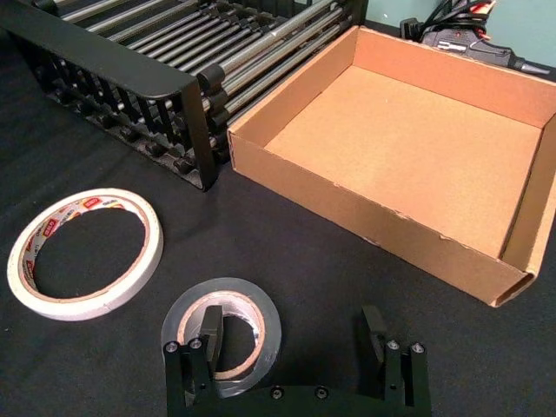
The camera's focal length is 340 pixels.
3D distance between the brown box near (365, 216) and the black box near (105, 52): 19.2 cm.
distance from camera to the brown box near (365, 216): 21.4 cm.
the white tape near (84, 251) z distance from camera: 22.5 cm.
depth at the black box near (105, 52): 21.1 cm.
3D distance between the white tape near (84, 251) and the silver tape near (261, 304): 12.7 cm.
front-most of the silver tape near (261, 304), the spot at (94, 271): The silver tape near (261, 304).
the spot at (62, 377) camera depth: 17.7 cm.
